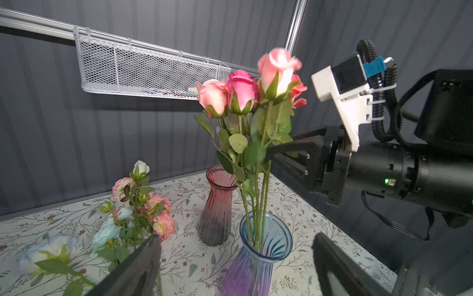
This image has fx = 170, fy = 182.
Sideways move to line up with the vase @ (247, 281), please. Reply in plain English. Should be 22 millimeters right.
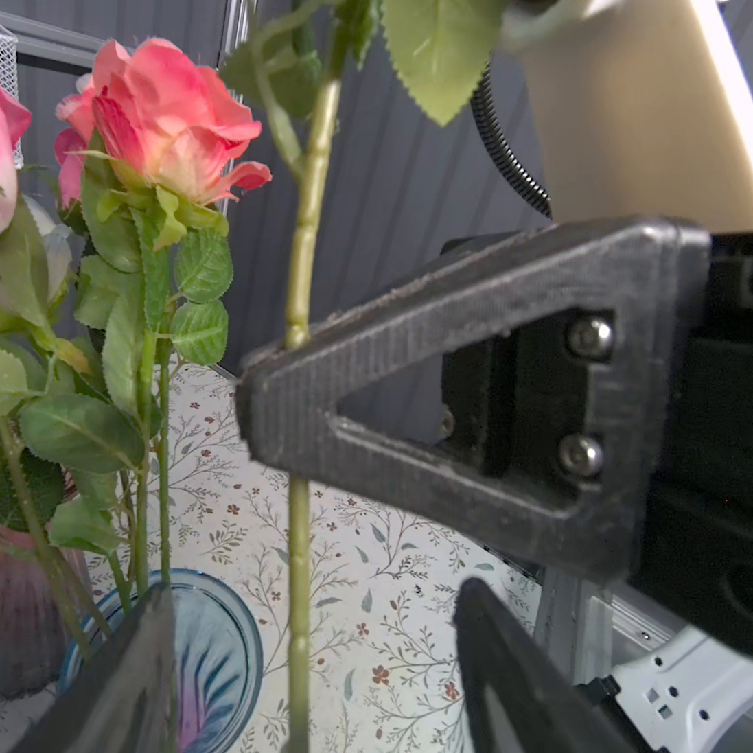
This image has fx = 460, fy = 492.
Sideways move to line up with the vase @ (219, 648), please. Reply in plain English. Should be 54 millimeters left.
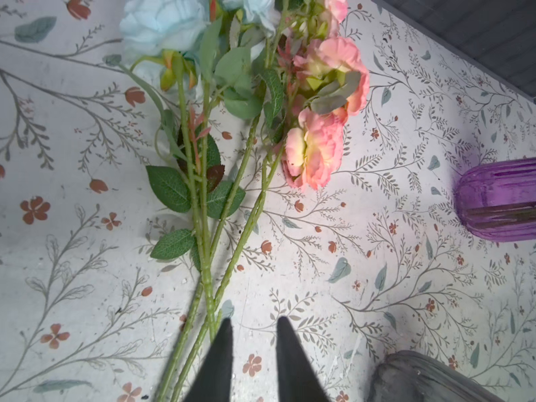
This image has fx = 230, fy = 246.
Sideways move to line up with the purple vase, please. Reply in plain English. Should be 324 millimeters right.
